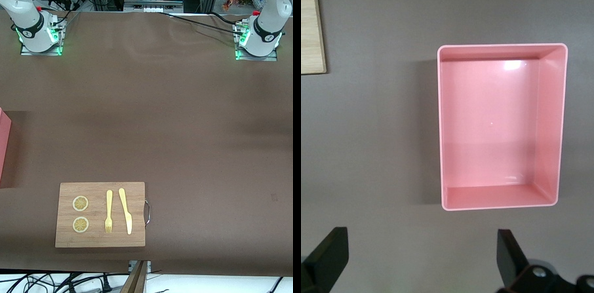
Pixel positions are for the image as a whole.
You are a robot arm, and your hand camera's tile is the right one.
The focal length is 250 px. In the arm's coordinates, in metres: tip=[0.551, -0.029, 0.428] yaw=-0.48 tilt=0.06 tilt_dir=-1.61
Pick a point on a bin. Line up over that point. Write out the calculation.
Bin: at (551, 120)
Where the gripper would land: (430, 135)
Error right in the image ≈ 0.254 m
Error up in the image ≈ 0.035 m
Image right, in the arm's axes = (cos(yaw), sin(yaw)) = (cos(-0.48), sin(-0.48)) = (0.887, -0.462)
Image up, in the arm's axes = (-sin(yaw), cos(yaw)) = (0.462, 0.887)
Move = error right · image right + error up · image up = 0.254 · (0.887, -0.462) + 0.035 · (0.462, 0.887) = (0.241, -0.086) m
New position = tip + move = (0.551, -0.029) + (0.241, -0.086) = (0.792, -0.115) m
Distance to move = √(0.241² + (-0.086)²) = 0.256 m
Already lined up (within 0.02 m)? 0.256 ≥ 0.02, so no
